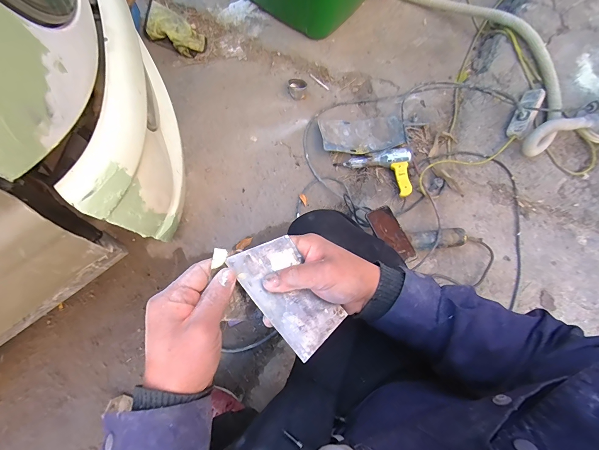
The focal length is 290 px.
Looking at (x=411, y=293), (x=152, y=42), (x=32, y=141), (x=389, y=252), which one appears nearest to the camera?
(x=32, y=141)

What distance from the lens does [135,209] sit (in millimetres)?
392

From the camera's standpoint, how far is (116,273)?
0.839m

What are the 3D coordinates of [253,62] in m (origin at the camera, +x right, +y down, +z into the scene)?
(-0.173, -0.607, 1.092)

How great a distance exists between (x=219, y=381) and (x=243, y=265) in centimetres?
58.6

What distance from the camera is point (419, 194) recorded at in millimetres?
910

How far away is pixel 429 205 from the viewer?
0.908 m

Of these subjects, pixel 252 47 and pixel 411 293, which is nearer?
pixel 411 293

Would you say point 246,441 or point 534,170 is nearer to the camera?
point 246,441

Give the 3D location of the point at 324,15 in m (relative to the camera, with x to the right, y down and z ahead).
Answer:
(0.087, -0.737, 1.032)

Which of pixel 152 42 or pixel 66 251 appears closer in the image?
pixel 66 251

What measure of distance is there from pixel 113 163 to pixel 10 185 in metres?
0.102

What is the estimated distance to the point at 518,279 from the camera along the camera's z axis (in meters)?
0.835

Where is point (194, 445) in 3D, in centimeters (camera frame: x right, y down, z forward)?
(-8.8, 18.6, 24.7)

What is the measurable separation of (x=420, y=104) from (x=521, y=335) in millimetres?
912

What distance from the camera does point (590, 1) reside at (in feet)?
3.320

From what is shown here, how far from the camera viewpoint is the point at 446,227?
87.6 centimetres

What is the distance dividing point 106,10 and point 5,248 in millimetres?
325

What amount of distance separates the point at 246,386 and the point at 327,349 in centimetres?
46.0

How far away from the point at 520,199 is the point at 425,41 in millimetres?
683

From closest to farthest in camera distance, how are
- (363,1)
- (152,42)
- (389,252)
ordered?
(389,252), (152,42), (363,1)

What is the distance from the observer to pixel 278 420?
14.16 inches

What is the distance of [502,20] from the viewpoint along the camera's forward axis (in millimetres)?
1033
